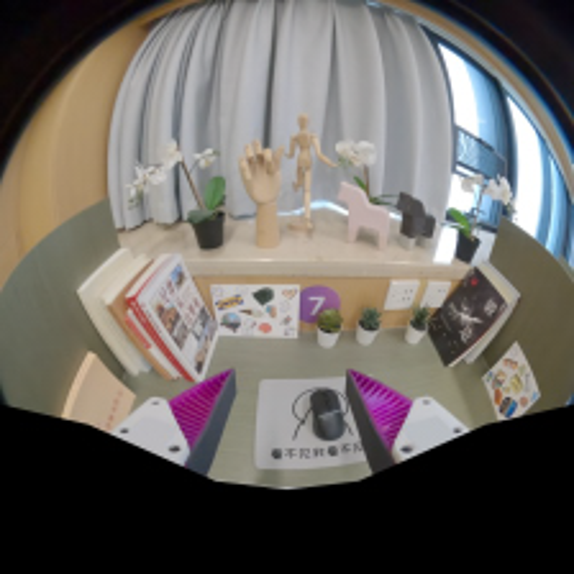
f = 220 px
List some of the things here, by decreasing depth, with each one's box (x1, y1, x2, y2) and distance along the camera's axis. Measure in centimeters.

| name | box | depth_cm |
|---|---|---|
| sticker sheet | [210, 284, 300, 338] | 53.0 |
| small potted succulent | [356, 308, 382, 346] | 51.9 |
| white wall socket | [420, 282, 451, 308] | 51.6 |
| small potted succulent | [405, 305, 430, 343] | 50.9 |
| white wall socket | [384, 279, 420, 310] | 50.9 |
| small potted succulent | [318, 308, 343, 348] | 50.2 |
| pink horse figurine | [338, 182, 390, 249] | 49.3 |
| wooden mannequin figure | [287, 115, 338, 231] | 46.0 |
| white potted orchid | [336, 141, 397, 205] | 45.9 |
| wooden hand model | [238, 141, 284, 249] | 42.4 |
| book | [428, 269, 507, 366] | 42.0 |
| white potted orchid | [128, 141, 226, 249] | 40.7 |
| book | [77, 249, 151, 377] | 37.5 |
| black computer mouse | [310, 390, 346, 441] | 33.7 |
| book | [102, 256, 179, 379] | 32.1 |

